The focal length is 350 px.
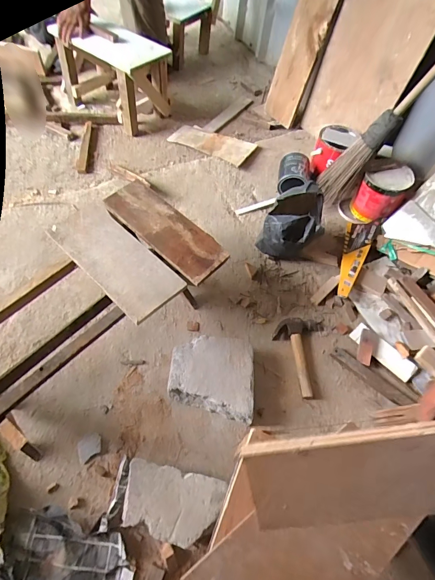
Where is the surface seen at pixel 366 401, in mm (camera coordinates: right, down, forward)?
(370, 277, 878)

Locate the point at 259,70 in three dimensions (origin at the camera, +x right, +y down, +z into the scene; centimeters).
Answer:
(19.3, -102.2, 164.8)

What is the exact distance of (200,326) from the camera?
97.4cm

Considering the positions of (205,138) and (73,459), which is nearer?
(73,459)

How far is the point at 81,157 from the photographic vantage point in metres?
1.304

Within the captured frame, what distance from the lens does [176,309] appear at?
0.991 m

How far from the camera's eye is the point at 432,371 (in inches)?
36.20

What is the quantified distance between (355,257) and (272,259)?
0.253 m

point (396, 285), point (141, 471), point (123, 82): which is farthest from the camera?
point (123, 82)

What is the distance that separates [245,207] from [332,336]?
0.518 metres

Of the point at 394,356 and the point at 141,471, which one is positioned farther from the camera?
the point at 394,356

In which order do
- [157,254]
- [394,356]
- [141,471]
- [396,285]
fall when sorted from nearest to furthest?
[141,471] < [157,254] < [394,356] < [396,285]

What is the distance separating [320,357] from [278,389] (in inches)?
6.02

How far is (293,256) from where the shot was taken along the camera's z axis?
1.118m

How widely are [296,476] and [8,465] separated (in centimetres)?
67.1

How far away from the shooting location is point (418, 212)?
1.088m

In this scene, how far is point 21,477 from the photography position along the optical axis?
758 mm

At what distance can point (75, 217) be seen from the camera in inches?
34.62

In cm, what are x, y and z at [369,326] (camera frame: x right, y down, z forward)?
(42.9, 10.4, 99.7)

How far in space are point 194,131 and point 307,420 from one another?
117.3cm

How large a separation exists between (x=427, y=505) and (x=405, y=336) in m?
0.630

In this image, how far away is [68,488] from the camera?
2.462ft

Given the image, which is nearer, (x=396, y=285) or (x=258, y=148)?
(x=396, y=285)
